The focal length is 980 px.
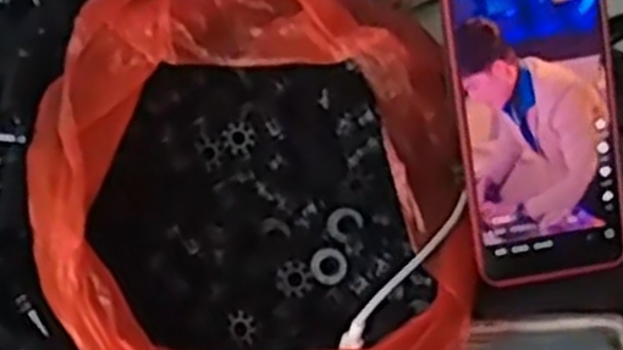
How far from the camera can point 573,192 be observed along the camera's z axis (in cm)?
48.3

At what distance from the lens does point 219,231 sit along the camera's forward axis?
514 mm

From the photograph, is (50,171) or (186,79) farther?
(186,79)

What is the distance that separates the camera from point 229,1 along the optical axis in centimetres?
53.5

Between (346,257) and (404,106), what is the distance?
0.083m

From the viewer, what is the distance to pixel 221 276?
1.643 feet

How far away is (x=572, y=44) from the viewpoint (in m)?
0.467

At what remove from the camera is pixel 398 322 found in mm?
482

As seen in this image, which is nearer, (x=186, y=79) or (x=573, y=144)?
(x=573, y=144)

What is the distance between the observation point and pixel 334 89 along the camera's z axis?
1.816ft

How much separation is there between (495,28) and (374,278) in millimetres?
136

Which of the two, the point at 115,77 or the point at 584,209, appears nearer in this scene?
the point at 584,209

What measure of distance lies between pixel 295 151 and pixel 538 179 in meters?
0.134

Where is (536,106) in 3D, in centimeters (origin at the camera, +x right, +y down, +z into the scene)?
(11.0, -3.3, 47.4)

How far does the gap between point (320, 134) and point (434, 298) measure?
11.5 centimetres

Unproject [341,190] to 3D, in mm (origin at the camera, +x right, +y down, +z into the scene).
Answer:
(16, 9, 519)

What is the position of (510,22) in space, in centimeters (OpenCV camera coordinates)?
(9.5, -7.3, 46.7)

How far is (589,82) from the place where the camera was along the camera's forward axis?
472mm

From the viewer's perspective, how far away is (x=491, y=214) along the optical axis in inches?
18.99

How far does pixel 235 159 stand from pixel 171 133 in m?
0.038
